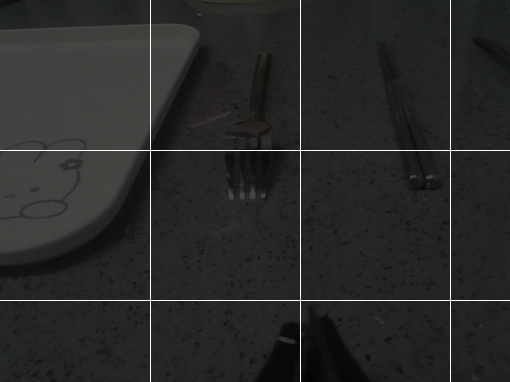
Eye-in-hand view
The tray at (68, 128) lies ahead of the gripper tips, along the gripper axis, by 18 centimetres.
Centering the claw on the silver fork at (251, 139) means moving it 3 centimetres left and 3 centimetres up.
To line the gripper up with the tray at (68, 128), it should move 14 centimetres left and 2 centimetres up.
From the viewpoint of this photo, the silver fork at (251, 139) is 23 centimetres away.
